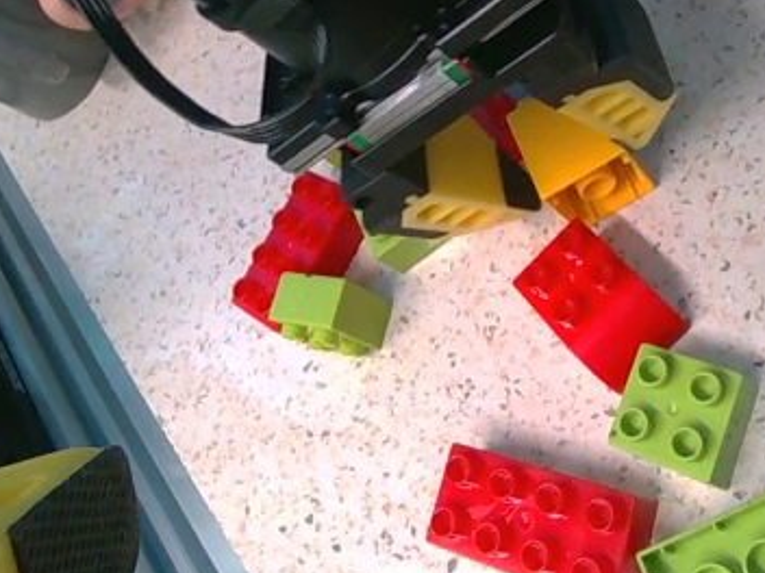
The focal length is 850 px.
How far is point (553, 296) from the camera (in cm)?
27.6
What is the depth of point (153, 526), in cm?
35.2
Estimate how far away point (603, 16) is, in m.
0.226
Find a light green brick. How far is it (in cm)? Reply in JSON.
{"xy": [685, 406], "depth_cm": 23.9}
